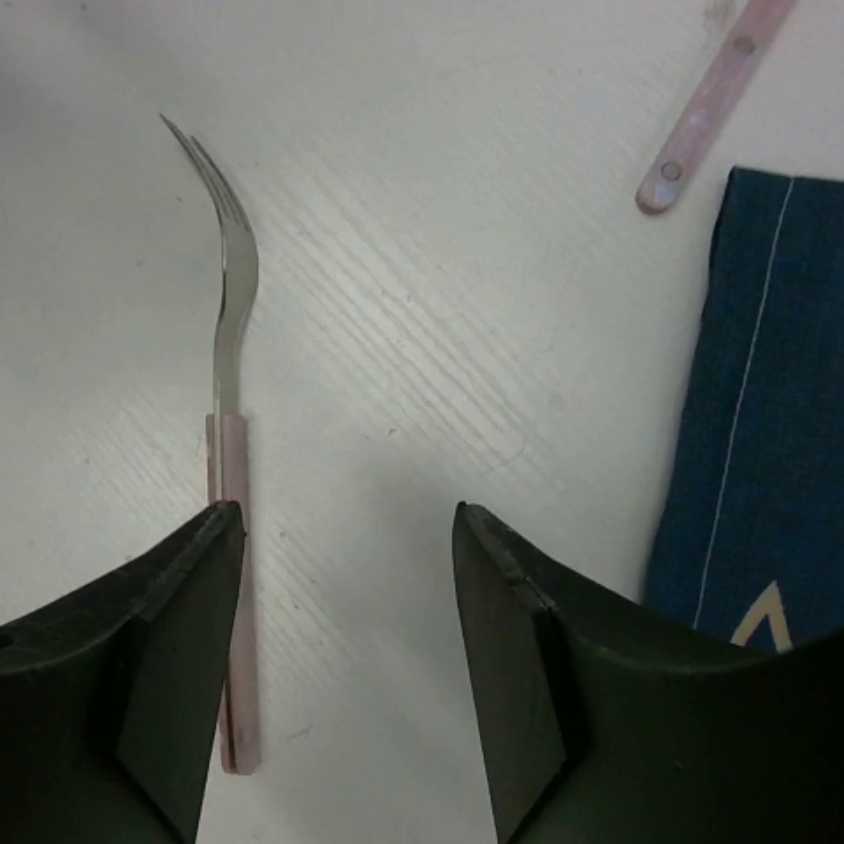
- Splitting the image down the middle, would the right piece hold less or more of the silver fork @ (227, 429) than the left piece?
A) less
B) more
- A
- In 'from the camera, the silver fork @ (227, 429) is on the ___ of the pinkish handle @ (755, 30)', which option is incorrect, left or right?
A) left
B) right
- B
